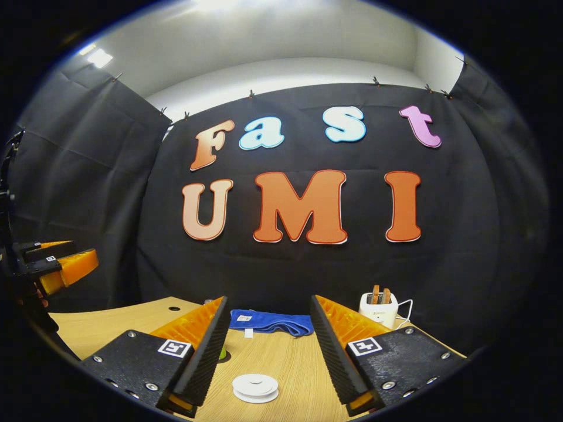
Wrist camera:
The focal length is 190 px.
The nearer to the camera, of the white toaster near (379, 308) and the blue cloth near (272, 322), is the white toaster.
The nearer to the camera, of the spot at pixel (404, 224) and the spot at pixel (158, 295), is the spot at pixel (404, 224).
The nearer to the camera, of the spot at pixel (275, 214) and the spot at pixel (207, 190), is the spot at pixel (275, 214).
The nearer to the camera, of the spot at pixel (214, 85) and the spot at pixel (227, 343), is the spot at pixel (227, 343).
The depth of the spot at pixel (379, 122) is 68.4 cm.
